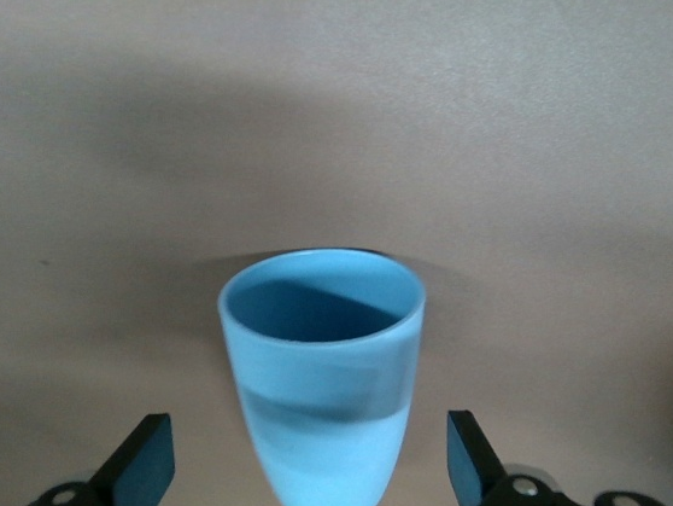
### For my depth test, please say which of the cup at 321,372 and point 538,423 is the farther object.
Point 538,423

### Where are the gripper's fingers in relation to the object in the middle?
One finger is on each side of the blue cup, to its left and right.

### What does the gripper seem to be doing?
It seems to be lining up its open fingers to pick up a cup.

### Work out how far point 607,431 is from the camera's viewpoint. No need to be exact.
25 centimetres

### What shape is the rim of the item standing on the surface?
Its rim is round, appearing as an oval from this angle.

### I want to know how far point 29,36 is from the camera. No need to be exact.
19 centimetres

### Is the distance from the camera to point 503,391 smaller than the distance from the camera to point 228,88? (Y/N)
N

